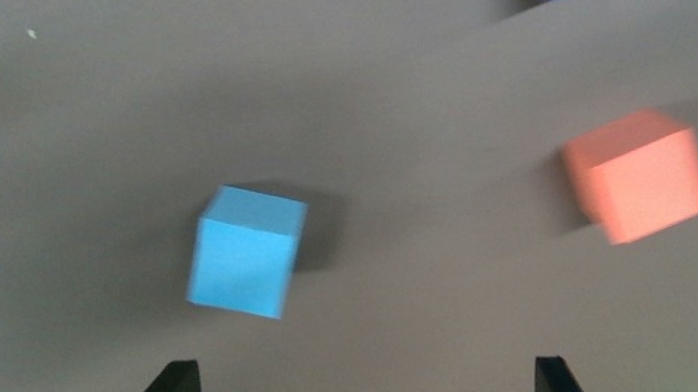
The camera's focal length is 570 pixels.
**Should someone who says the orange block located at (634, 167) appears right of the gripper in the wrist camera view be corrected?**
no

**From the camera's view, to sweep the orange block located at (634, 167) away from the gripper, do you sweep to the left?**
no

